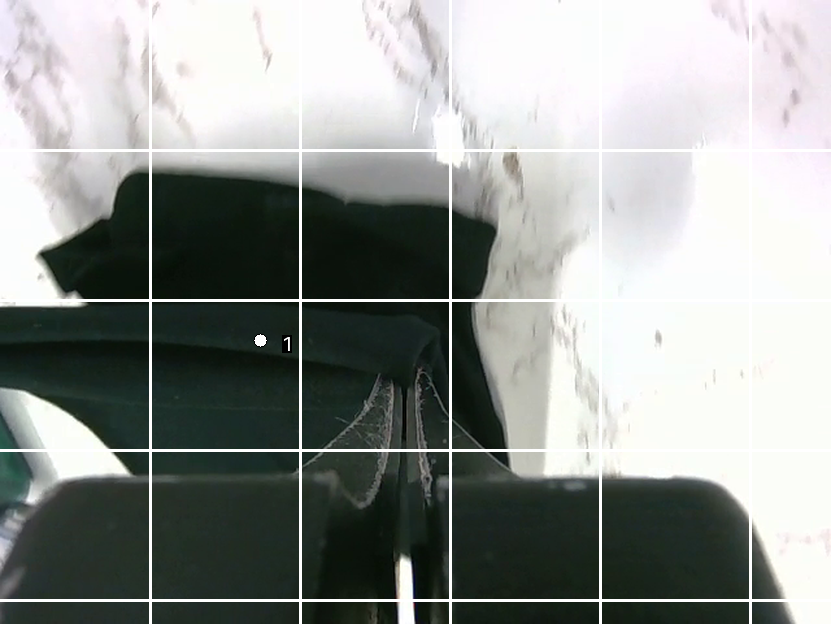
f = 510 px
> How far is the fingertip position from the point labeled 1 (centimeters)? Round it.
7 cm
